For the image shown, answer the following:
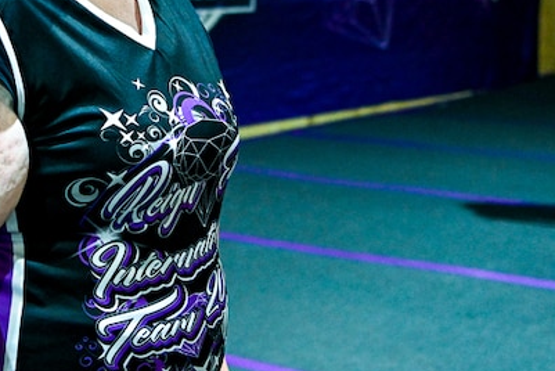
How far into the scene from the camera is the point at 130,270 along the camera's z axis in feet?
5.73

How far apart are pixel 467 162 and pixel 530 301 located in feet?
12.2

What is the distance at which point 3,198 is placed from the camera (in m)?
1.62

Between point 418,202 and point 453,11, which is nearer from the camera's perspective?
point 418,202

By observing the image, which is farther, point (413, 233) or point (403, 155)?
point (403, 155)

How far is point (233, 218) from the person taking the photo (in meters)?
7.35

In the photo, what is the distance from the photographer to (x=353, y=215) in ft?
24.2

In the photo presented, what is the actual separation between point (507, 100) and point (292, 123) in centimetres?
297

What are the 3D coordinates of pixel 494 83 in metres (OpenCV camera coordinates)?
(2.46, -1.15, 14.13)

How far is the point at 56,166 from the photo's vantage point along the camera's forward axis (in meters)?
1.66

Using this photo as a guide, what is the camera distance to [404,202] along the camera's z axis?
7.74 m

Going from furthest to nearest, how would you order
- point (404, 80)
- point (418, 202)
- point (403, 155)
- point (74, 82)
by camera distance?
point (404, 80), point (403, 155), point (418, 202), point (74, 82)

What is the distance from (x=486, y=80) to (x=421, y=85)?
1407mm

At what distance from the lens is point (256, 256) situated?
6392mm

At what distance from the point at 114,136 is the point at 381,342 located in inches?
136

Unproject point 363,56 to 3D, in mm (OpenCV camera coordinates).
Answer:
(823, -1240, 11960)

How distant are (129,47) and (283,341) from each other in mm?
3364

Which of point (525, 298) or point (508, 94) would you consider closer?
point (525, 298)

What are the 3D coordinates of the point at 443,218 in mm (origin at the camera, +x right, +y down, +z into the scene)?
(966, 188, 7306)

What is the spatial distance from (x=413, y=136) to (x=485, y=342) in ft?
18.8

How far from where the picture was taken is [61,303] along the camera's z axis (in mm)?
1707

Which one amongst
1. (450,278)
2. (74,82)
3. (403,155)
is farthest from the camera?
(403,155)

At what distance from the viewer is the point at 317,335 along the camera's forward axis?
5092mm
